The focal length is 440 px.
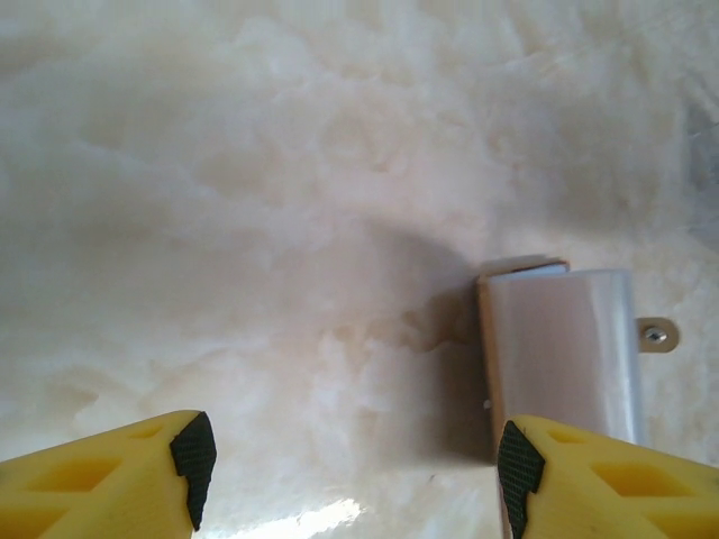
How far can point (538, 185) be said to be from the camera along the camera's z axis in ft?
0.885

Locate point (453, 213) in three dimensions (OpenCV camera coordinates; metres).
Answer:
(0.051, -0.030, 0.225)

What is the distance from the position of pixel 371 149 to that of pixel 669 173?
332mm

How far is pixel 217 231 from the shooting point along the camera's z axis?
15.6 centimetres

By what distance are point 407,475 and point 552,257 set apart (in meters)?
0.160

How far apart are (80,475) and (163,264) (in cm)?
8.4

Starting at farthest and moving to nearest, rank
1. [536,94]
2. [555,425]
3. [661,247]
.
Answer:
[661,247] → [536,94] → [555,425]

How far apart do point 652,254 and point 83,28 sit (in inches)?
15.67

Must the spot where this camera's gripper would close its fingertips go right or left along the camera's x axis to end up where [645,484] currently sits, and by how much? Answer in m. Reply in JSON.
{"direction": "right", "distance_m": 0.046}

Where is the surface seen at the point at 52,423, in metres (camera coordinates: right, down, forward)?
(-0.086, 0.043, 0.125)

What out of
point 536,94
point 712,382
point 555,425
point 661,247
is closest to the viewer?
point 555,425

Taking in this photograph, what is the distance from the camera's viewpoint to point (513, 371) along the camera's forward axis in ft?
0.659

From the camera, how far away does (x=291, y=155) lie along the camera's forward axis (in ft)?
0.574

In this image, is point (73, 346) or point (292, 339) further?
point (292, 339)

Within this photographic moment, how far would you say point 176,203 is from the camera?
14.9 cm

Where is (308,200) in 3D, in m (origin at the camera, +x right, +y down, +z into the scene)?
(-0.018, -0.029, 0.178)

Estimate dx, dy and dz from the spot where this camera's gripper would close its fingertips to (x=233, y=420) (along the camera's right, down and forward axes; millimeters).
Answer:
(-42, 17, 60)

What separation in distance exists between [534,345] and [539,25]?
0.217 meters

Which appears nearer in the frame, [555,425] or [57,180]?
[555,425]

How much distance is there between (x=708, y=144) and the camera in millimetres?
435

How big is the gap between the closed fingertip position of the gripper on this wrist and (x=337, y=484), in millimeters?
96

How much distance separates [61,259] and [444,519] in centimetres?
19.2

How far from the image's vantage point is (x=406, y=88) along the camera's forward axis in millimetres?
213

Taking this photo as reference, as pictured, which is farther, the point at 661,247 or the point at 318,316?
the point at 661,247

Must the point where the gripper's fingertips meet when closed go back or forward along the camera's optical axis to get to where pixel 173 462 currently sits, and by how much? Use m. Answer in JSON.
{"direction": "back", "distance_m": 0.018}

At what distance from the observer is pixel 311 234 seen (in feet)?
0.582

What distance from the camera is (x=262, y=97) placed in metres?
0.169
